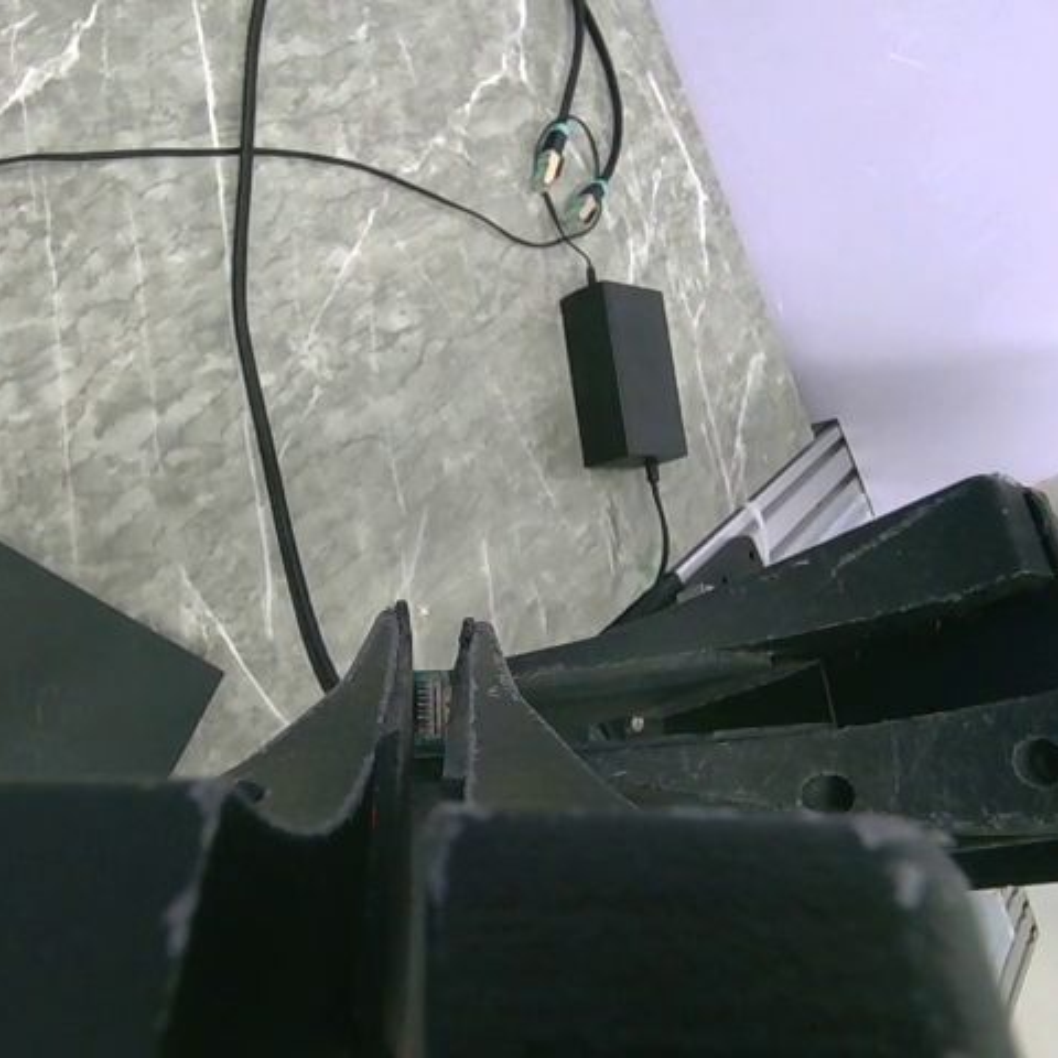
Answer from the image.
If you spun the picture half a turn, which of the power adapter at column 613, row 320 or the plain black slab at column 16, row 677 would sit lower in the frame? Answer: the power adapter
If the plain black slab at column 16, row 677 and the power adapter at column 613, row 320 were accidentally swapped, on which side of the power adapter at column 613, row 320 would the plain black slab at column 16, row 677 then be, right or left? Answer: right
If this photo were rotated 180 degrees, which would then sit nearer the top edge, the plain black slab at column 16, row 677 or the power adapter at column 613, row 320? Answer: the plain black slab
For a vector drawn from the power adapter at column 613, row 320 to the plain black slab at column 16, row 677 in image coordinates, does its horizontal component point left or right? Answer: left
